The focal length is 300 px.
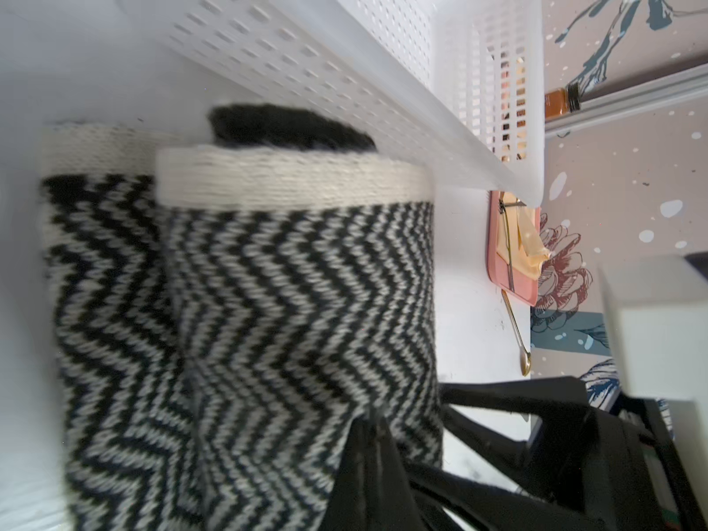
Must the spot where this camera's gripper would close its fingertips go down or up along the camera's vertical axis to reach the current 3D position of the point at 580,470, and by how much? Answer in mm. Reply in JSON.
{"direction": "down", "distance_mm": 31}

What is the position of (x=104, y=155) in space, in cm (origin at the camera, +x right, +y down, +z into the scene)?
(-8.9, -3.7, 10.9)

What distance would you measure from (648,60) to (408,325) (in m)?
0.83

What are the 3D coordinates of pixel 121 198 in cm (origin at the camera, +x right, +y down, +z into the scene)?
(-8.4, -2.3, 11.1)

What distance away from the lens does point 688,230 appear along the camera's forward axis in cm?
53.8

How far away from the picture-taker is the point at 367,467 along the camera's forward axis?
0.238 ft

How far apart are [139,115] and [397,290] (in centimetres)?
13.7

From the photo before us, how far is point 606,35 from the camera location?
0.52 metres

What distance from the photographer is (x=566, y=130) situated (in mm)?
697

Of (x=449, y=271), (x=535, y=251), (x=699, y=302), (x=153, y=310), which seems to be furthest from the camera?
(x=535, y=251)

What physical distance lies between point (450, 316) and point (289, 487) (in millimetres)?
288

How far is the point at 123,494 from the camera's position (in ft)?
0.37

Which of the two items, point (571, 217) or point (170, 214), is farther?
point (571, 217)

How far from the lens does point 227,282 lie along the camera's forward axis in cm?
9.2

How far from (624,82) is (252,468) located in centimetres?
91.0

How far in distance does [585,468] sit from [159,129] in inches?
9.10

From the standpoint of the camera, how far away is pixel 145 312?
0.12 m

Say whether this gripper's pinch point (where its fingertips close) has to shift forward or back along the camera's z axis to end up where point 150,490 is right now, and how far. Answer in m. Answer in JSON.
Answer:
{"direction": "forward", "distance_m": 0.022}

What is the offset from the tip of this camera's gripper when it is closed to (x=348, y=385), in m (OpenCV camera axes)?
(-0.006, -0.011, 0.005)

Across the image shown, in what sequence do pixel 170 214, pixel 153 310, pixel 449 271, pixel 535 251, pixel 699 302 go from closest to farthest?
pixel 699 302
pixel 170 214
pixel 153 310
pixel 449 271
pixel 535 251

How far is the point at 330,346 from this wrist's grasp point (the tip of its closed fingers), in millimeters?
27

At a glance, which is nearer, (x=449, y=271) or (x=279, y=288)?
(x=279, y=288)

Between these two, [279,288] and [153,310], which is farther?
[153,310]

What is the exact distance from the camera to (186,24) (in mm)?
119

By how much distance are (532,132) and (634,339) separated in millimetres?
269

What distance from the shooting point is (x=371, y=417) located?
91 mm

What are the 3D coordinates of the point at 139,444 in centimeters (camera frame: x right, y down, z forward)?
(-8.0, 6.3, 11.6)
